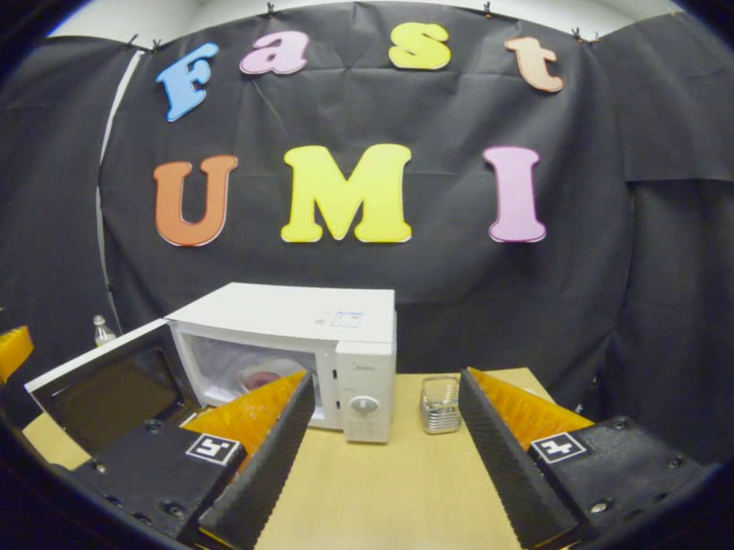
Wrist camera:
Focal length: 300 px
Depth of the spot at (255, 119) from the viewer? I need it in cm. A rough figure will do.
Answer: 72
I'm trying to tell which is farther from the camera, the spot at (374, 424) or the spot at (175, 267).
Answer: spot at (175, 267)
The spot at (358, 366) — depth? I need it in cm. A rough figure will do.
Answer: 39
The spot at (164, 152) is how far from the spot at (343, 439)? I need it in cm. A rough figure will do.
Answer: 102
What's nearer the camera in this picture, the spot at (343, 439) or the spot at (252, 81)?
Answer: spot at (343, 439)
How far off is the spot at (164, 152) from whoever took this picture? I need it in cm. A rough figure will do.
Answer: 69
